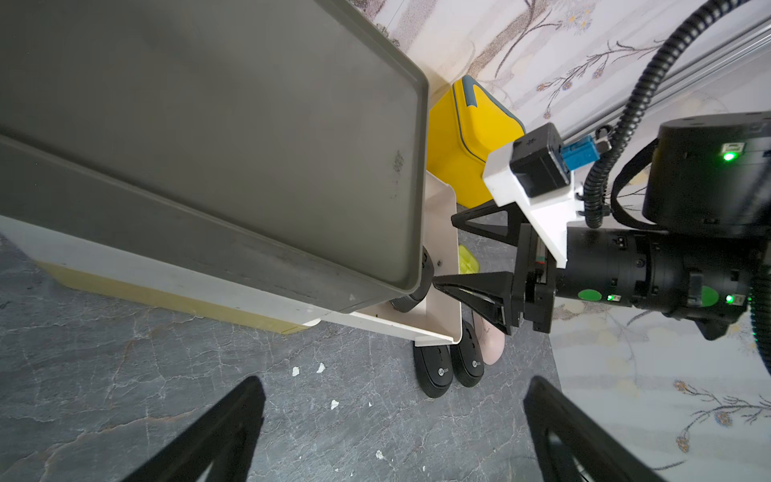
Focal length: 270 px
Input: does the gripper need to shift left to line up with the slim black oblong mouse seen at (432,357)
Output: no
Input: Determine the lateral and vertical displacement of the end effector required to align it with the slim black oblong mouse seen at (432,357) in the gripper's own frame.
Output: right by 2 in and down by 9 in
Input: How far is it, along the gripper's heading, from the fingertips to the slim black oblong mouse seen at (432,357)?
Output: roughly 9 in
